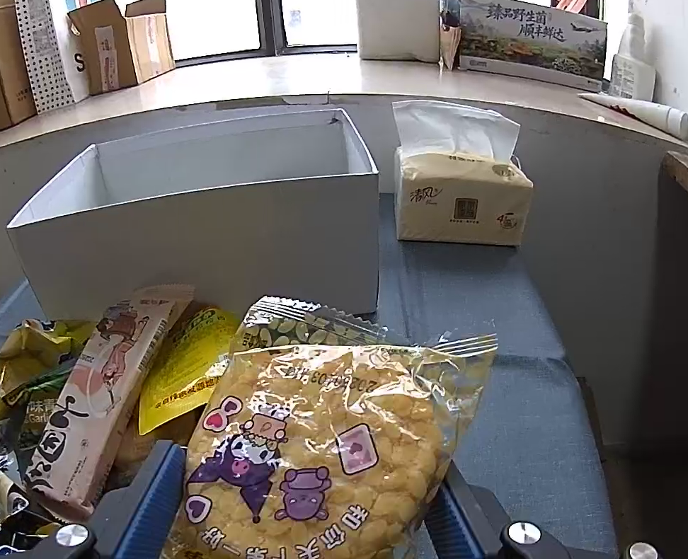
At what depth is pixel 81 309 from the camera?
1.033 feet

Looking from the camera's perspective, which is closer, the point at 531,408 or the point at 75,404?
the point at 75,404

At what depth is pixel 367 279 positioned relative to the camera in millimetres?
337

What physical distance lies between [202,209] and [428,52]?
27.27 inches

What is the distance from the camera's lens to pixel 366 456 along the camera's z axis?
9.7 centimetres

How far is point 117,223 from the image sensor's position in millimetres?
278

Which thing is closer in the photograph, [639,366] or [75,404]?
[75,404]

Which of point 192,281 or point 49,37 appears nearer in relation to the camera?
point 192,281

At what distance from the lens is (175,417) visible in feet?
0.712

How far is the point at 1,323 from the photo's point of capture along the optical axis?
353 mm

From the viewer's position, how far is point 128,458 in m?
0.217

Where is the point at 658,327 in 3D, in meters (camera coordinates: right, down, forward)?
(0.574, 0.063, 0.635)

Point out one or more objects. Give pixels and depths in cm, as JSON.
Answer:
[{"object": "printed carton", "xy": [529, 37], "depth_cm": 67.5}, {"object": "tissue pack", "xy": [458, 193], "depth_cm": 41.3}, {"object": "open white box", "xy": [196, 221], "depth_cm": 28.9}]

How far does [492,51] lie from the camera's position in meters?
0.701

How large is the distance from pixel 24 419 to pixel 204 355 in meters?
0.147

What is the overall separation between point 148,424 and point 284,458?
6.07 inches

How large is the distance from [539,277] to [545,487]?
441 mm

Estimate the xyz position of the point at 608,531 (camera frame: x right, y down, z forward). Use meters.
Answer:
(0.166, 0.142, 0.194)
